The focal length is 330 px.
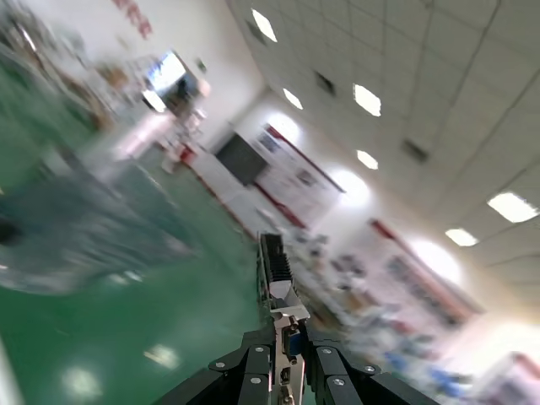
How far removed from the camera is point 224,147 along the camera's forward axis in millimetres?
7548

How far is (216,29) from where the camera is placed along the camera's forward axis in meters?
6.568

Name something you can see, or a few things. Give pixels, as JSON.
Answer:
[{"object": "graphics card", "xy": [276, 268]}]

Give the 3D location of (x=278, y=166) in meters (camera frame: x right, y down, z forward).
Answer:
(0.161, -0.857, 7.469)

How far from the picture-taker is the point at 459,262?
252.86 inches

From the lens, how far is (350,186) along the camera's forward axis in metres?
7.308

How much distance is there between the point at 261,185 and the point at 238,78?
2519 millimetres

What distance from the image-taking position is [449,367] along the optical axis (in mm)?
5923

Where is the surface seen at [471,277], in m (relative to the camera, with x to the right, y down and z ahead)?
(3.831, 1.392, 6.291)

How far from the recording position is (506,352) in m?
5.778

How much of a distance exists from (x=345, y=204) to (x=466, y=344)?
344.6 centimetres

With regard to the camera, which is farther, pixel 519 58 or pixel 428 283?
pixel 428 283

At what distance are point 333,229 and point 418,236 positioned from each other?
67.57 inches

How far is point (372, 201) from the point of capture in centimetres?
718.3

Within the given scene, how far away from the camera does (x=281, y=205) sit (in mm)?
7149

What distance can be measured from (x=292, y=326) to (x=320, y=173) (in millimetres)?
7366

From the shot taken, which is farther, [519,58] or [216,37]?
[216,37]

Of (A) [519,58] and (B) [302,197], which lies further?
(B) [302,197]
